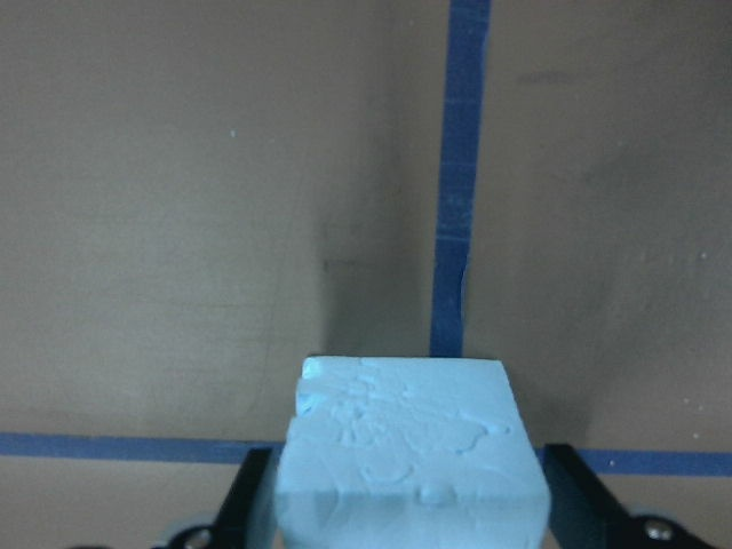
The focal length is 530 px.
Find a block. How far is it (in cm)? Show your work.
Position in the image: (407, 454)
Endpoints: (283, 452), (534, 452)
Size in the image = 534 - 283 = 251 px
True size ≈ 5.8 cm
Distance = focal length * true size / size in the image = 530 * 5.8 / 251 = 12.2 cm
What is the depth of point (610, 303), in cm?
15.7
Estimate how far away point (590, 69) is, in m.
0.135
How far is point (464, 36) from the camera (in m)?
0.134
